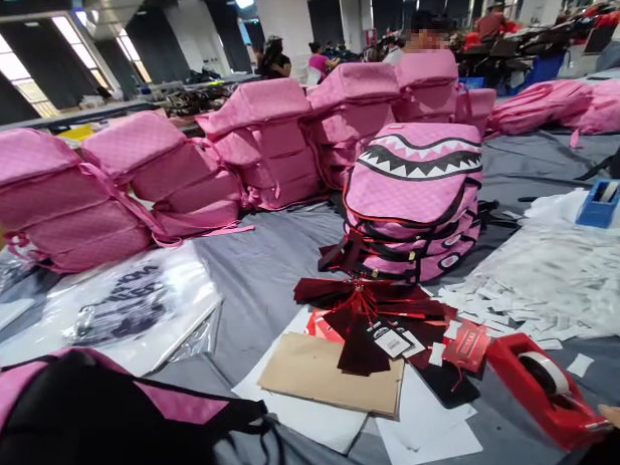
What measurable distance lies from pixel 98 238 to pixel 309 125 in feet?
3.229

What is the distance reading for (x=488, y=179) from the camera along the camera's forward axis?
134.4 cm

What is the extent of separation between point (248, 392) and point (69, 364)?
412 mm

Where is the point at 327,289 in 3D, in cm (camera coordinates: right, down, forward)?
(4.7, 20.6, 84.8)

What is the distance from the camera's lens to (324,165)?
4.575ft

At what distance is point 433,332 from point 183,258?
873 millimetres

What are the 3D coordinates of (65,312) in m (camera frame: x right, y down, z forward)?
(-0.770, 0.337, 0.987)

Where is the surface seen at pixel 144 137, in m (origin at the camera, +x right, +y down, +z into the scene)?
(-0.521, -0.397, 1.027)

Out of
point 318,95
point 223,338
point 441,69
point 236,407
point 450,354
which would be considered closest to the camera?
point 236,407

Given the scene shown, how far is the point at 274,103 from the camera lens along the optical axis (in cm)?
109.7

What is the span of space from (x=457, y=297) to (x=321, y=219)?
639 millimetres

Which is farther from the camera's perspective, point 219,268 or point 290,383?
point 219,268

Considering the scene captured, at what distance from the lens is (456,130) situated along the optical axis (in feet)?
2.962

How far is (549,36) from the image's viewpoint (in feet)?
16.538

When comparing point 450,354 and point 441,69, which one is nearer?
point 450,354

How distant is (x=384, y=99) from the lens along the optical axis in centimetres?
126.5

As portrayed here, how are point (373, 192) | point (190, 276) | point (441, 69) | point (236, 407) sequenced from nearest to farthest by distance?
point (236, 407) < point (373, 192) < point (190, 276) < point (441, 69)

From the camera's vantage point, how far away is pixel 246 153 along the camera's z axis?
1.179 meters

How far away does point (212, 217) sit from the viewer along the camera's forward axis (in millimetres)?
1266

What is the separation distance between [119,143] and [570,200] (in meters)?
1.472

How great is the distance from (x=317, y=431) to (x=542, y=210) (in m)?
1.065

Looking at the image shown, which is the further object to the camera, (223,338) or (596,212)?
(596,212)

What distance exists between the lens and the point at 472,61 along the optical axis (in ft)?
19.127
